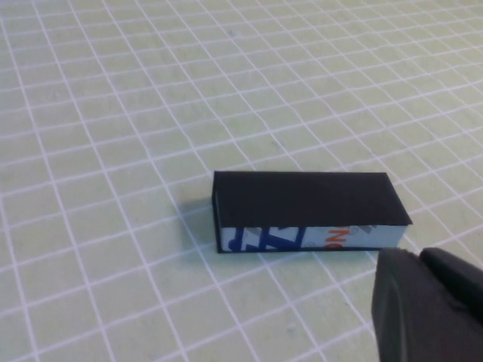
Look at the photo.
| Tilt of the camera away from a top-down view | 43 degrees |
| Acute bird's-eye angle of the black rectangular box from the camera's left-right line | 5 degrees |
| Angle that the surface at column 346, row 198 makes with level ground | 7 degrees |
